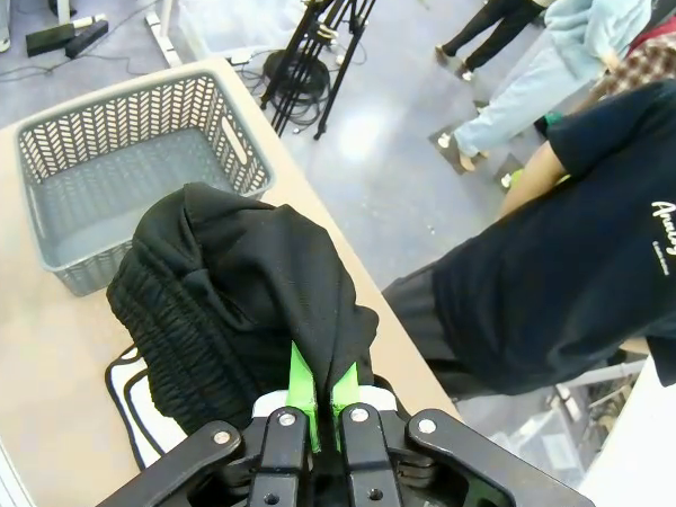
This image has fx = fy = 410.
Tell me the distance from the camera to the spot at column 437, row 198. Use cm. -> 206
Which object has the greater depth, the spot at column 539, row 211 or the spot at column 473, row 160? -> spot at column 473, row 160
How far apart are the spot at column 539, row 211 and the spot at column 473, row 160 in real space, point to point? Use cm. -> 183
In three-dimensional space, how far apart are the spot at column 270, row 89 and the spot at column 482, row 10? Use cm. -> 173
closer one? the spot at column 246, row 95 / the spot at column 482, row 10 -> spot at column 246, row 95
